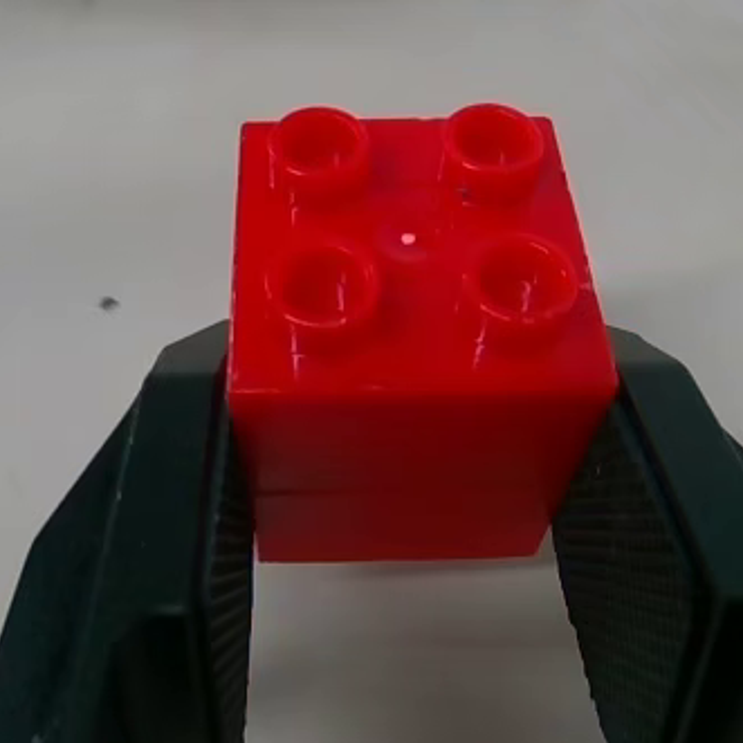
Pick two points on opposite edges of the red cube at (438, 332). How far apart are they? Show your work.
Physical size ~ 3.1 cm
Edge pixels: (231, 335), (604, 330)
Size in pixels = sqrt((604 - 231)**2 + (335 - 330)**2) = 373 px
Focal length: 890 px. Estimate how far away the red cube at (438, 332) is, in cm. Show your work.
Depth = focal length * physical size / size in pixels = 890 * 3.1 / 373 = 7.4 cm
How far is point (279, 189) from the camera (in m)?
0.081
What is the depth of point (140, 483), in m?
0.065
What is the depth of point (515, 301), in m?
0.075
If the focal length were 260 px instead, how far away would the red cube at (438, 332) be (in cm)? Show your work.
Depth = focal length * physical size / size in pixels = 260 * 3.1 / 373 = 2.2 cm
